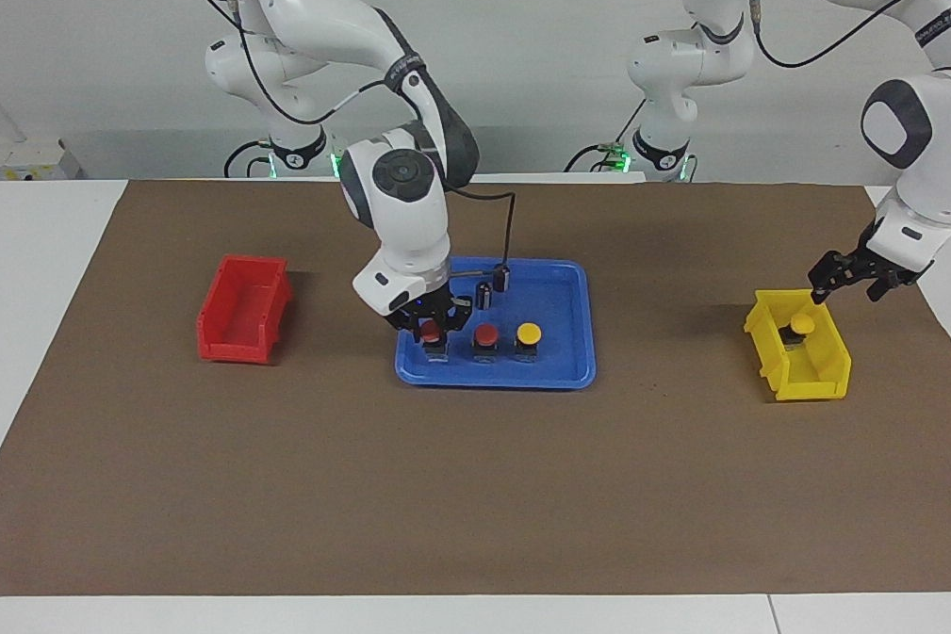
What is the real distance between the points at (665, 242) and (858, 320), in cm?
36.8
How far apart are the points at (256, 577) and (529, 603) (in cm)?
37.2
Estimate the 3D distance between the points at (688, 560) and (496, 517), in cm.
27.4
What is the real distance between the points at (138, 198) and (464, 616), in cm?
102.7
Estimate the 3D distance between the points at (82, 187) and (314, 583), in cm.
95.9
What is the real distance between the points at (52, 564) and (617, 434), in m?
0.83
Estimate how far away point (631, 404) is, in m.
0.95
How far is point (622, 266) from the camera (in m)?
1.12
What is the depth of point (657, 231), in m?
1.17
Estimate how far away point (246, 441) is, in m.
0.90
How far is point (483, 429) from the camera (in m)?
0.92
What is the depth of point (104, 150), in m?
1.91
